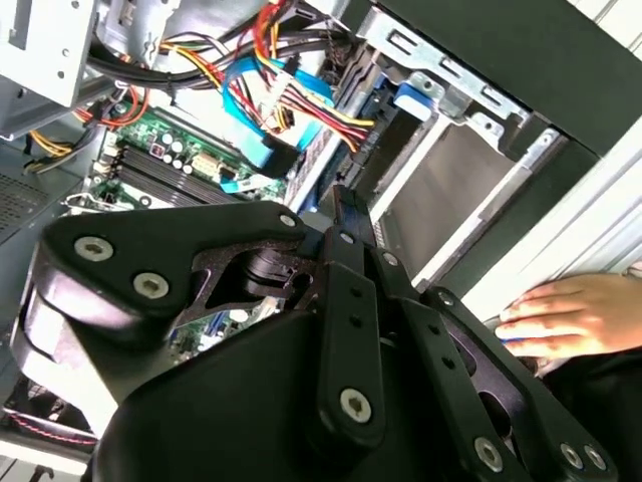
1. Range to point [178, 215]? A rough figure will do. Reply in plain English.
The estimated depth of point [178, 215] from the camera is 9 cm.
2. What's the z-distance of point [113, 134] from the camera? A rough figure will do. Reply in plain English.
Seen from the camera, point [113, 134] lies at a depth of 33 cm.
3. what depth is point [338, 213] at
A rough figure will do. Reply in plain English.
In camera coordinates, point [338, 213] has a depth of 14 cm.
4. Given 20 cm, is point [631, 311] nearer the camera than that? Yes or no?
No
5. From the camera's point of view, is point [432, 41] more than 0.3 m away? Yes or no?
No
